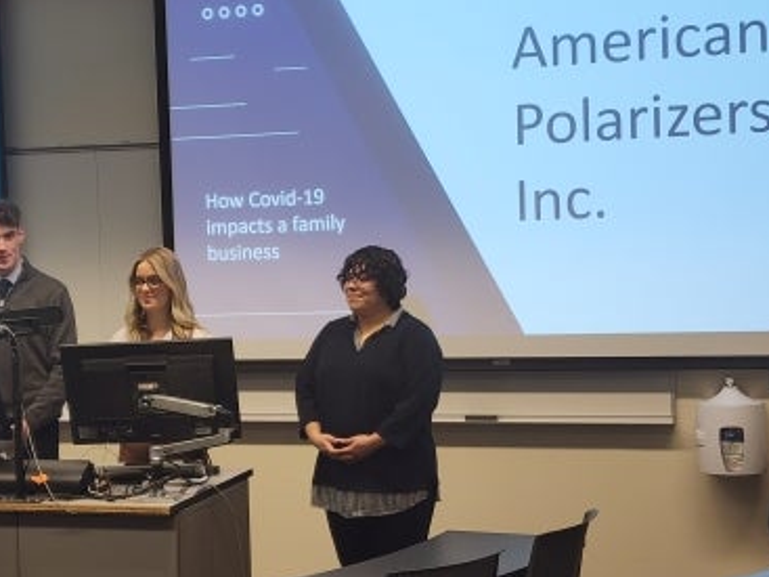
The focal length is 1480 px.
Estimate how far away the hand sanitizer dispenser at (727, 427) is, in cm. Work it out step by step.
Endpoints: (731, 378), (731, 477)
Physical size ≈ 37.8 cm
Size in pixels = 477 − 378 = 99 px
Distance from the camera = focal length × physical size / size in pixels = 1480 × 37.8 / 99 = 565.1 cm
